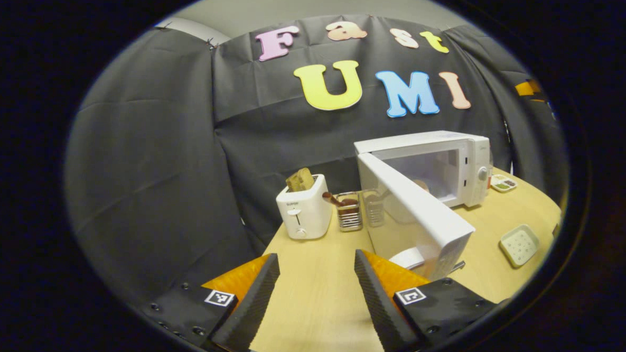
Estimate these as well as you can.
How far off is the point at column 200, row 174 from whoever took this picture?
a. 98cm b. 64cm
b
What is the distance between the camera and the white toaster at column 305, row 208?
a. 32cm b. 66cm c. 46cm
c
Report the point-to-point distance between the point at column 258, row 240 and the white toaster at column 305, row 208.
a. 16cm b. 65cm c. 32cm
b
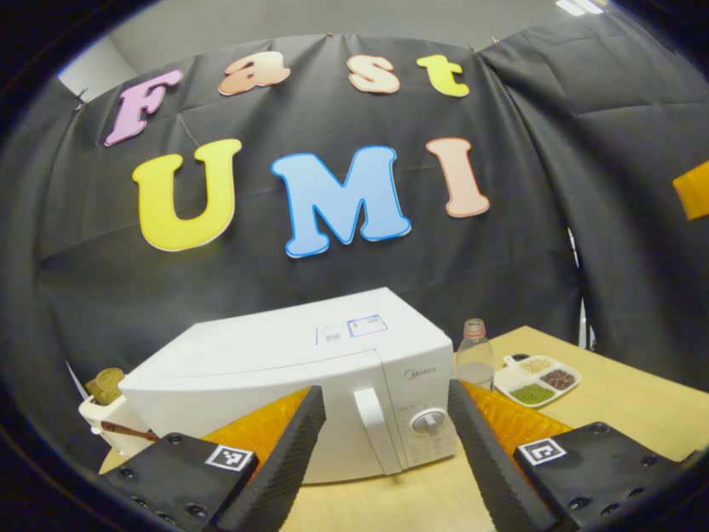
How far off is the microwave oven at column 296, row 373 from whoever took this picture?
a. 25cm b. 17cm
a
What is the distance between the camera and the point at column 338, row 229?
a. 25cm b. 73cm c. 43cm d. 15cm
b
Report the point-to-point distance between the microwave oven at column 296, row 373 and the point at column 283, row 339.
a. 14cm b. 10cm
b
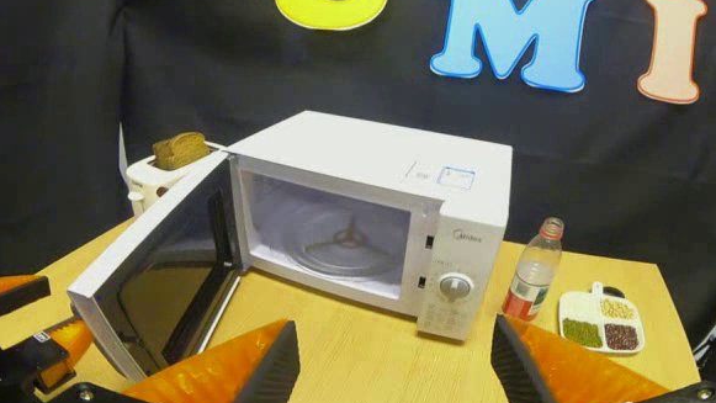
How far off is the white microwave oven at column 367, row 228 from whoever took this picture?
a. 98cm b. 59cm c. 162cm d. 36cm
b
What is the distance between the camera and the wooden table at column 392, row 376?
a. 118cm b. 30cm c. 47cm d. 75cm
c
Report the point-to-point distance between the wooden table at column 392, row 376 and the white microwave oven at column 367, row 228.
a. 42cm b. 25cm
b
